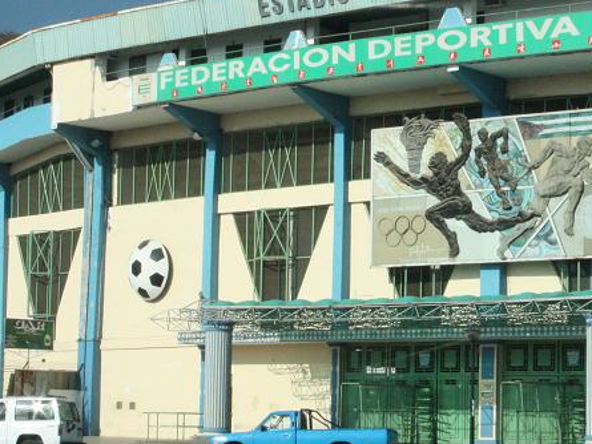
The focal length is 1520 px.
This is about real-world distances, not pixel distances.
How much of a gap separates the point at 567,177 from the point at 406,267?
6.13 m

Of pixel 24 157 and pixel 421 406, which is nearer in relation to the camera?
pixel 421 406

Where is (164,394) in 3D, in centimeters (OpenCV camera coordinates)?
(-437, 574, 5124)

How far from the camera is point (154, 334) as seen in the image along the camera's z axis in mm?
51816

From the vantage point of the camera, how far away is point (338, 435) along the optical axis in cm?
3423

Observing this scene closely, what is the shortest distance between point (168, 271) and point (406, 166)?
10.3 metres

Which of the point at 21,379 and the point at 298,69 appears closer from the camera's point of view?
the point at 298,69

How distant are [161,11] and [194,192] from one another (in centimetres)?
610

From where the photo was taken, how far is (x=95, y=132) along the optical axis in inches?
2109

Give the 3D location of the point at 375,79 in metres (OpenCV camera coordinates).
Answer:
(2.34, -4.19, 44.39)

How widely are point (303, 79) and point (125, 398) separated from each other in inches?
552

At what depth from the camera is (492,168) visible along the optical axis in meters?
43.4

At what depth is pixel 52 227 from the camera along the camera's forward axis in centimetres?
5625

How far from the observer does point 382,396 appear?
46600 millimetres

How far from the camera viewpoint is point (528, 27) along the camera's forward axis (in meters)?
40.8

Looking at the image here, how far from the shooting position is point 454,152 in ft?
145

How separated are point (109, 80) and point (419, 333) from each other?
15.0 metres

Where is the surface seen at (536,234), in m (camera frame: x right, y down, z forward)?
(6.78, 0.36, 42.49)

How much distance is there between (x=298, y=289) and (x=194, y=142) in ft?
21.7

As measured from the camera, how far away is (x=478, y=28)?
41.6 meters

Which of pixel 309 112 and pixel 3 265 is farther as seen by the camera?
pixel 3 265
